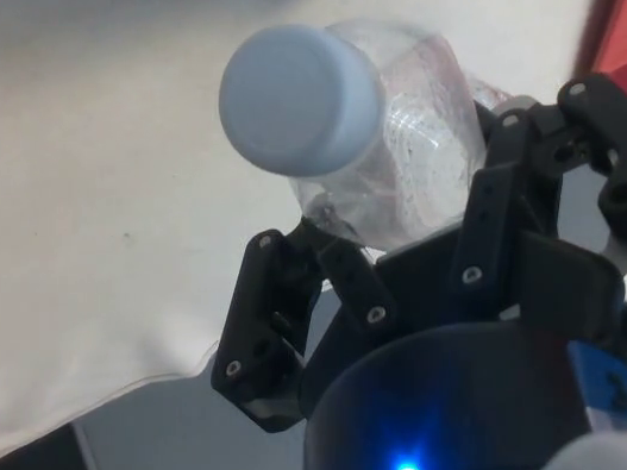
camera depth of the spot at 244,244 = 19.5 inches
distance from camera to the spot at 470,1 = 12.9 inches
nearest to cam (the spot at 123,218|the spot at 218,10) = the spot at 218,10
